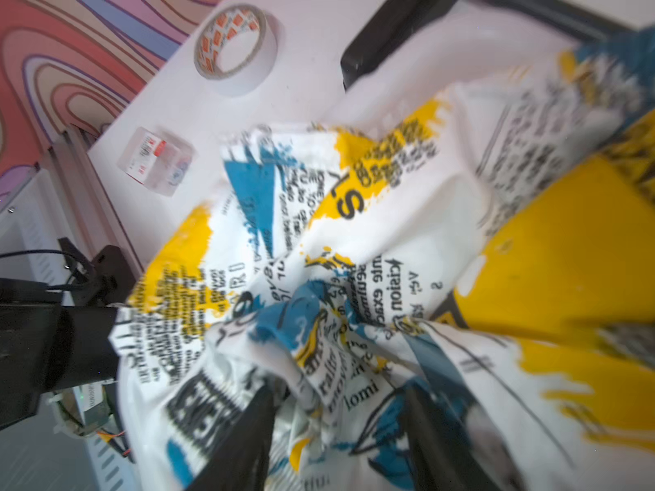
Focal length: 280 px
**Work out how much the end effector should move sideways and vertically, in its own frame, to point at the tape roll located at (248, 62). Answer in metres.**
It's 0.095 metres to the left and 0.119 metres up in the gripper's frame.

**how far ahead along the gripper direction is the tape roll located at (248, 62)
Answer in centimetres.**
Looks like 26.9 centimetres.

